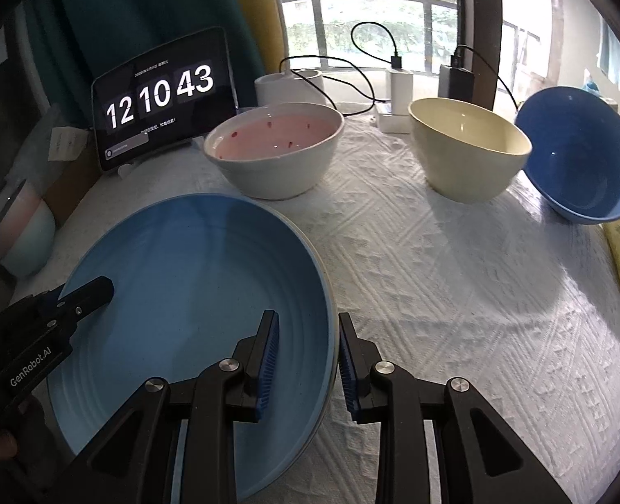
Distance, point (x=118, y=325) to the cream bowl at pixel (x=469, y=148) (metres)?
The direct distance between point (x=118, y=325) and the cream bowl at pixel (x=469, y=148) works out to 0.285 m.
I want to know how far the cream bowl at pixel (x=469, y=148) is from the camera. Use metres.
In this image, the depth of the cream bowl at pixel (x=469, y=148) is roughly 0.141 m.
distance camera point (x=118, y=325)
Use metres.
The camera is separated from point (x=118, y=325) by 0.144 m.
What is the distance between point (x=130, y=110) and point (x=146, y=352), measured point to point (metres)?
The segment joining point (x=130, y=110) and point (x=146, y=352) has a length of 0.359 m.
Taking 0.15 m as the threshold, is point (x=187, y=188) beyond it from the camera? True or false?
True
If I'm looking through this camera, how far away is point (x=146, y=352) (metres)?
The range from the camera to point (x=146, y=352) is 0.138 m.
